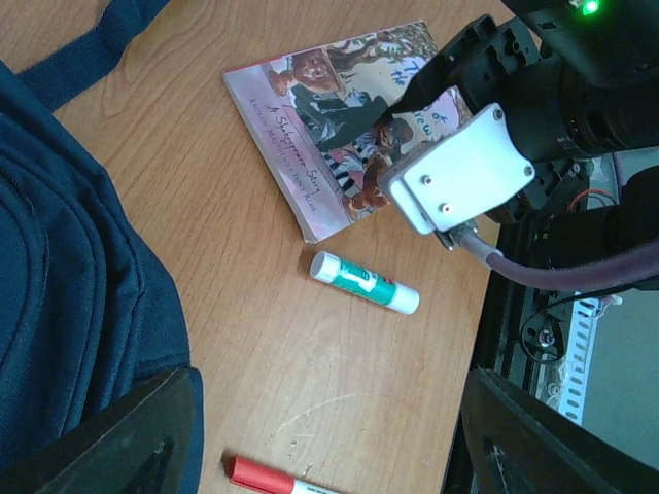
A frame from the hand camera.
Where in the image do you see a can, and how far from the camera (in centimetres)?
I don't see any can in this image.
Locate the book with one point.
column 330, row 125
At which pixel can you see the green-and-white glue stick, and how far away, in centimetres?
column 365, row 281, 27.5 cm
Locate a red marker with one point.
column 270, row 479
